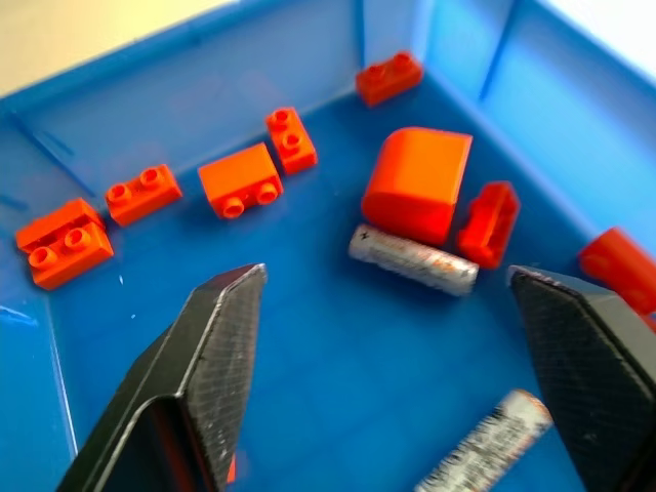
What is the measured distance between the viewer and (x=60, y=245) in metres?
0.182

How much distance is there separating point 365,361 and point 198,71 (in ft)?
0.455

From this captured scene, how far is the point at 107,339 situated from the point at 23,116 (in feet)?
0.309

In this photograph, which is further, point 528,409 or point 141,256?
point 141,256

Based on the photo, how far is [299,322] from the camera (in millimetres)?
163

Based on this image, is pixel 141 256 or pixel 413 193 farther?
pixel 141 256

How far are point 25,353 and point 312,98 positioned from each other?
17.2 cm

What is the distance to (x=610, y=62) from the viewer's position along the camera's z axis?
0.423ft

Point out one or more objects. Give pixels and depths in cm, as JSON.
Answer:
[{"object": "rounded orange brick", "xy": [414, 178], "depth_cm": 15.5}]

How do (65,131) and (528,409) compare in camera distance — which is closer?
(528,409)

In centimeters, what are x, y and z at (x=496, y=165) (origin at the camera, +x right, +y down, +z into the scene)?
(7.9, -3.6, 18.3)

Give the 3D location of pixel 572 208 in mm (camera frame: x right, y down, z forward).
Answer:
(103, -15, 167)

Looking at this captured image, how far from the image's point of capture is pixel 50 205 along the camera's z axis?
18.4cm

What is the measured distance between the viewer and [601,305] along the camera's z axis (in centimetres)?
7.0

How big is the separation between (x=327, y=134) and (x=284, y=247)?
0.065 m

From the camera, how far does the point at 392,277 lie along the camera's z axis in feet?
0.549

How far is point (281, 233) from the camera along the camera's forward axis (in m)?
0.183

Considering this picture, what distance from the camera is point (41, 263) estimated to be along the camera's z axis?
17.5 centimetres
